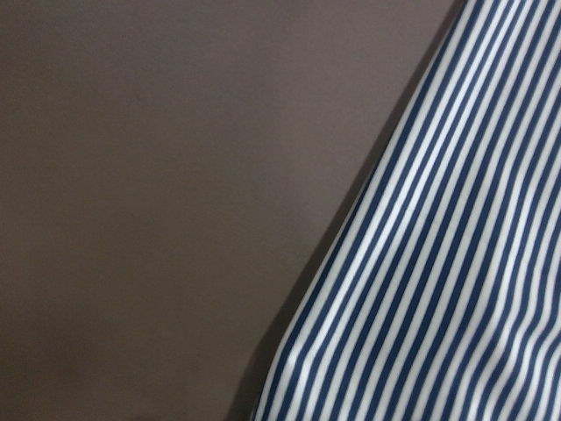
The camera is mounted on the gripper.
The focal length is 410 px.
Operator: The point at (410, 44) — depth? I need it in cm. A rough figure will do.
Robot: 17 cm
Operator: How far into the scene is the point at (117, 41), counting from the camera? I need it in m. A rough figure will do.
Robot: 0.17 m
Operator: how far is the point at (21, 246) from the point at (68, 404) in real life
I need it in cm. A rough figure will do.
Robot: 6 cm
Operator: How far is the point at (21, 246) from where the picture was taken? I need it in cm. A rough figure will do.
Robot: 16 cm
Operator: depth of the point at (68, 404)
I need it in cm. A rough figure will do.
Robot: 16 cm
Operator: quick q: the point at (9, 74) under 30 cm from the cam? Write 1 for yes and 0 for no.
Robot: 1
